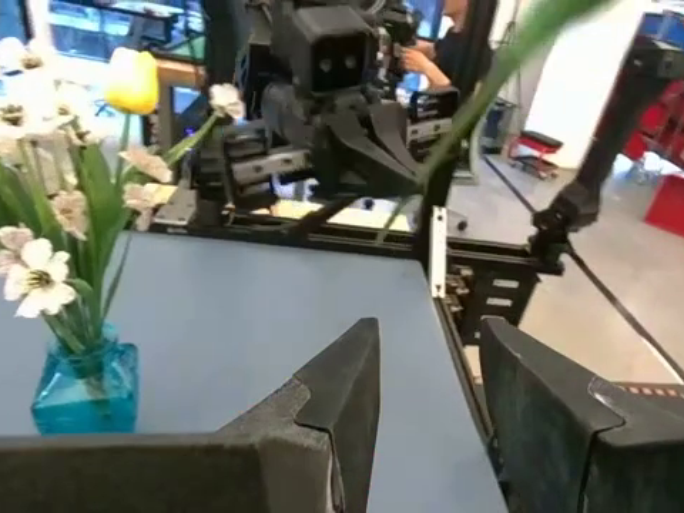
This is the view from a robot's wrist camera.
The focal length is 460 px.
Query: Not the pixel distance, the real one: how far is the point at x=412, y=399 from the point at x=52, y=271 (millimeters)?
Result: 395 mm.
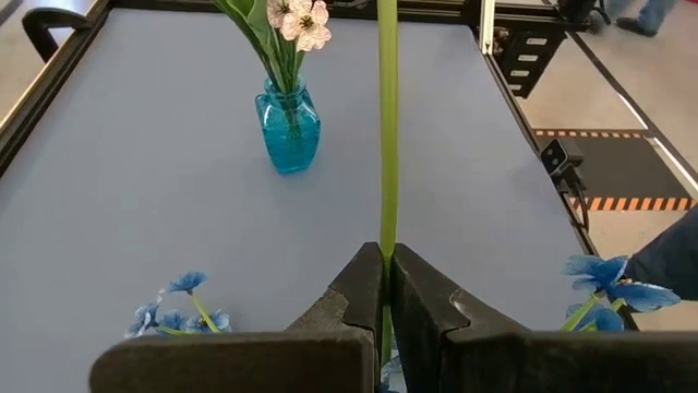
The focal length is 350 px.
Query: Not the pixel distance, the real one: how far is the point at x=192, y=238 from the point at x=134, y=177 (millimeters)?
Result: 126 mm.
